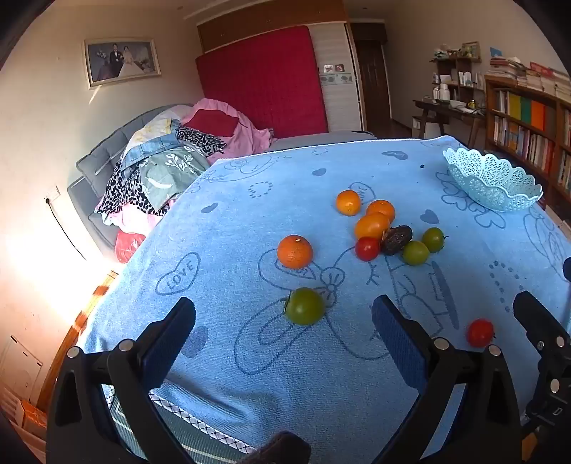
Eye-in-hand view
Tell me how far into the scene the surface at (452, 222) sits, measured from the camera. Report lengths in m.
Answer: 0.248 metres or so.
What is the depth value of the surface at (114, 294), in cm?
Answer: About 24.9 centimetres.
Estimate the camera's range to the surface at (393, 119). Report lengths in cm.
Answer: Estimated at 428.1 centimetres.
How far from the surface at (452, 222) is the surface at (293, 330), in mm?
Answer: 265 millimetres
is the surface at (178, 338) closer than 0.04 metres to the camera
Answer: No.
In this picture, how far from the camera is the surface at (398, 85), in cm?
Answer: It's about 336.8 centimetres away.
